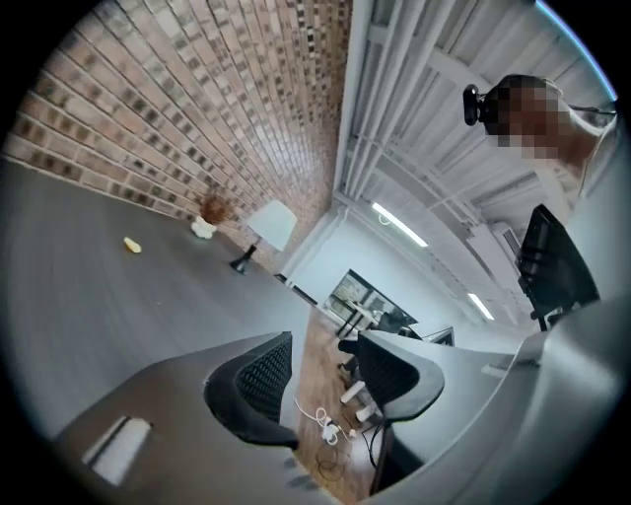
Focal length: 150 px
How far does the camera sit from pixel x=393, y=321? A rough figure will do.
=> Maybe 181 cm.
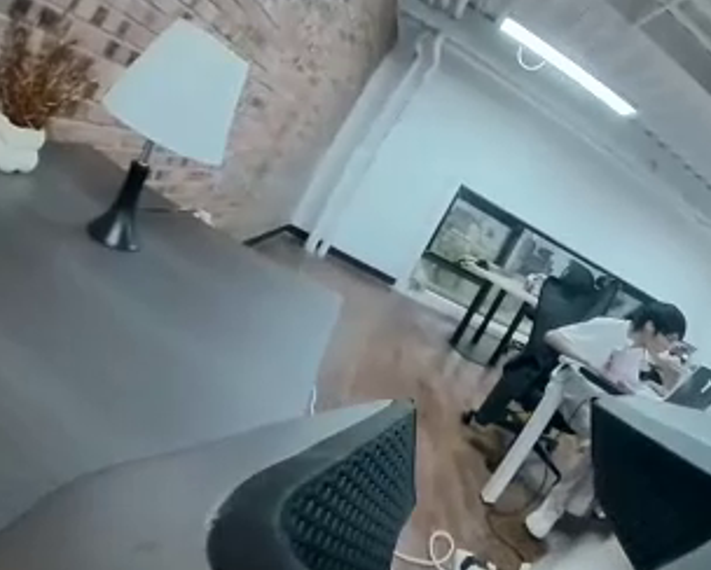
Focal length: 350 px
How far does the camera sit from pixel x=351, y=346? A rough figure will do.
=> Maybe 237 cm.
